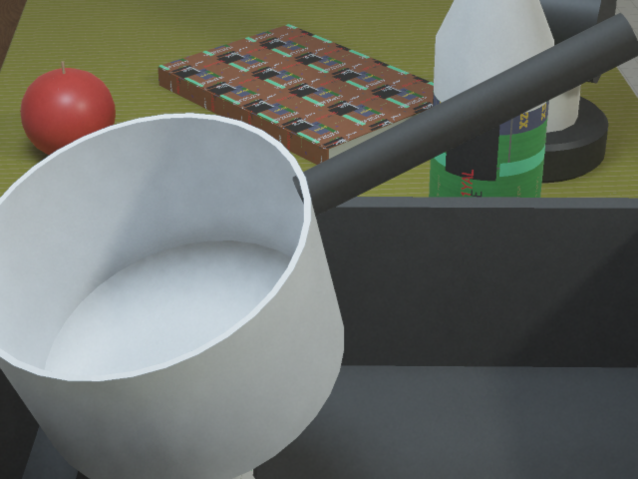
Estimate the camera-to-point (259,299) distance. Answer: 69.1cm.
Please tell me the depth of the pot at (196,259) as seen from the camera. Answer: 72.1cm.
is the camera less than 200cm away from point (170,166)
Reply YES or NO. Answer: YES.
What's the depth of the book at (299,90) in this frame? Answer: 117.9cm.
